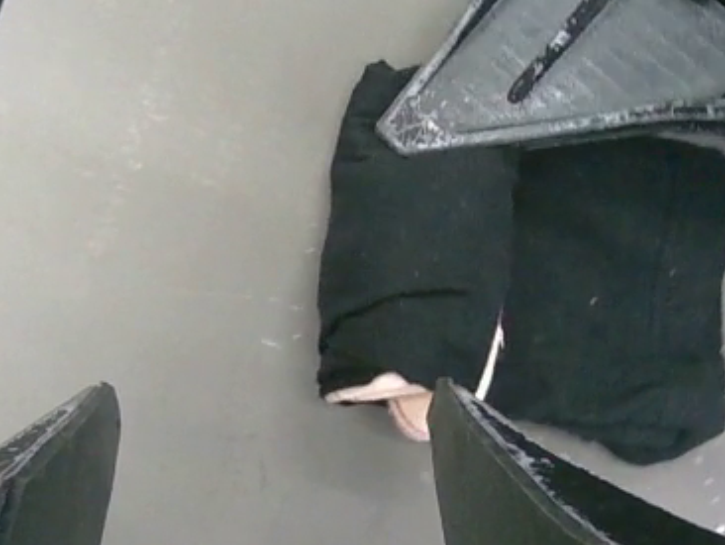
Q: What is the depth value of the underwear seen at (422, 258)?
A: Estimated at 8.1 in.
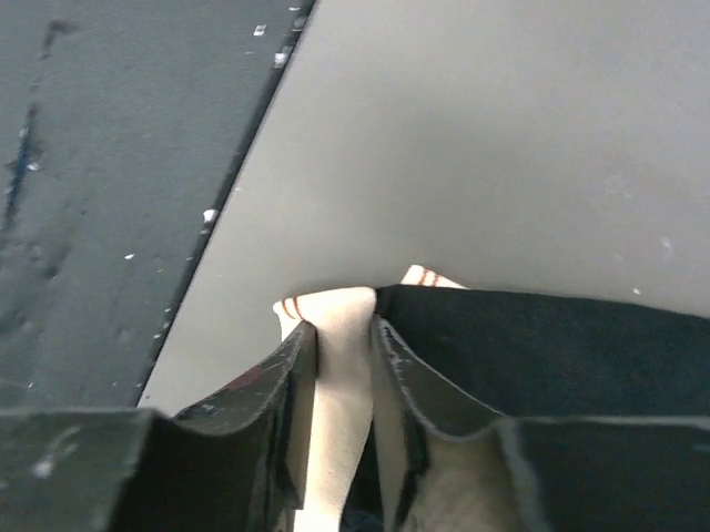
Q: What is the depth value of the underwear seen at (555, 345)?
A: Estimated at 5.6 in.
